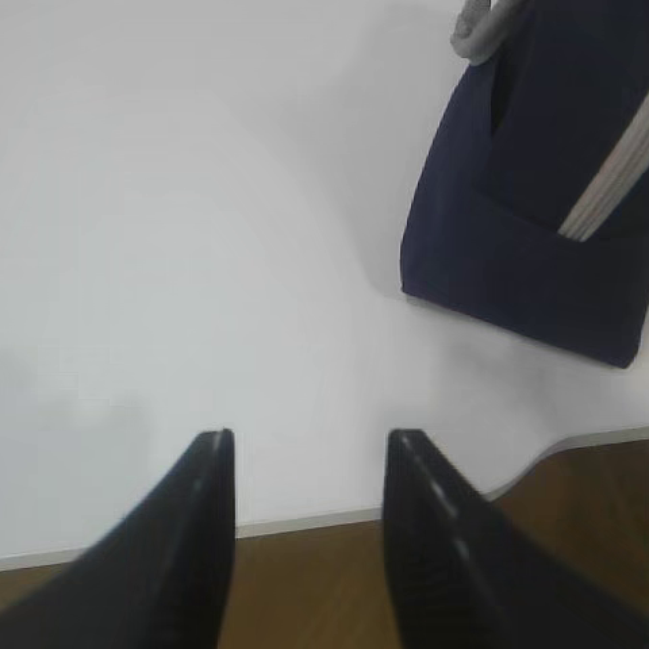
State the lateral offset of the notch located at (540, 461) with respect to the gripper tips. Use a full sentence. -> With respect to the gripper tips, the lateral displacement of the notch located at (540, 461) is 12.2 cm to the right.
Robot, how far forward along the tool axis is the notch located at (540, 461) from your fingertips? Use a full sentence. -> Looking down the gripper's axis, the fingertips are behind the notch located at (540, 461) by 19.5 cm.
